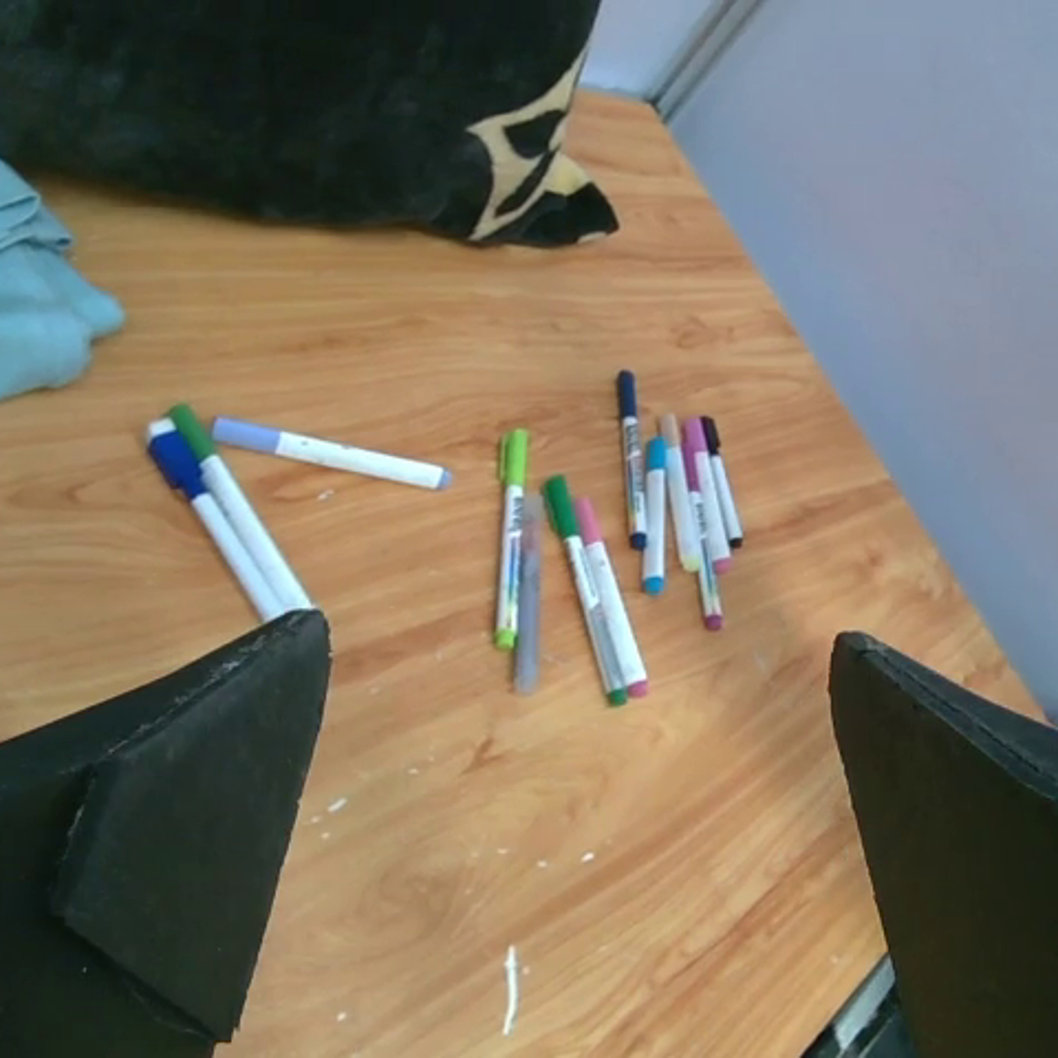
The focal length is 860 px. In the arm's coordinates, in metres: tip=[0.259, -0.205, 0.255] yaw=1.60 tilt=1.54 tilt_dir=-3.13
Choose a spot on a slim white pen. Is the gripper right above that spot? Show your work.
Slim white pen: pixel (230, 430)
Going straight down, the gripper lands at: (220, 927)
Offset right in the picture ~ -0.058 m
Offset up in the picture ~ 0.207 m
Picture right, in the arm's axes = (cos(yaw), sin(yaw)) = (cos(1.60), sin(1.60)) = (-0.029, 1.000)
Picture up, in the arm's axes = (-sin(yaw), cos(yaw)) = (-1.000, -0.029)
Move = offset right * picture right + offset up * picture up = -0.058 * (-0.029, 1.000) + 0.207 * (-1.000, -0.029) = (-0.205, -0.064) m
Target = tip + move = (0.259, -0.205) + (-0.205, -0.064) = (0.054, -0.269) m
Length of the move = sqrt((-0.205)**2 + (-0.064)**2) = 0.215 m
Lined up (within 0.02 m)? 0.215 >= 0.02, so no
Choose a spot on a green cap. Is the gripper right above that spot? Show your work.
Green cap: pixel (181, 413)
Going straight down, the gripper lands at: (220, 927)
Offset right in the picture ~ -0.080 m
Offset up in the picture ~ 0.205 m
Picture right, in the arm's axes = (cos(yaw), sin(yaw)) = (cos(1.60), sin(1.60)) = (-0.029, 1.000)
Picture up, in the arm's axes = (-sin(yaw), cos(yaw)) = (-1.000, -0.029)
Move = offset right * picture right + offset up * picture up = -0.080 * (-0.029, 1.000) + 0.205 * (-1.000, -0.029) = (-0.203, -0.086) m
Target = tip + move = (0.259, -0.205) + (-0.203, -0.086) = (0.056, -0.291) m
Length of the move = sqrt((-0.203)**2 + (-0.086)**2) = 0.220 m
Lined up (within 0.02 m)? 0.220 >= 0.02, so no
